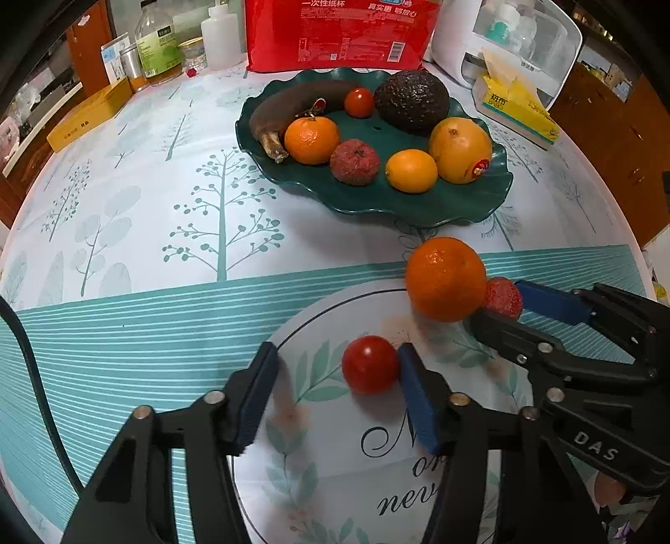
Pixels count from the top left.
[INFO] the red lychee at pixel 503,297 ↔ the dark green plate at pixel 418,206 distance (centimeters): 7.8
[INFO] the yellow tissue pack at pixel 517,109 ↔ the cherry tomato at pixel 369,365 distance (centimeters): 38.9
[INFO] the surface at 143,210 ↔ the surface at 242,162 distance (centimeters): 9.0
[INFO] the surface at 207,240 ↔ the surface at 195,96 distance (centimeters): 25.8
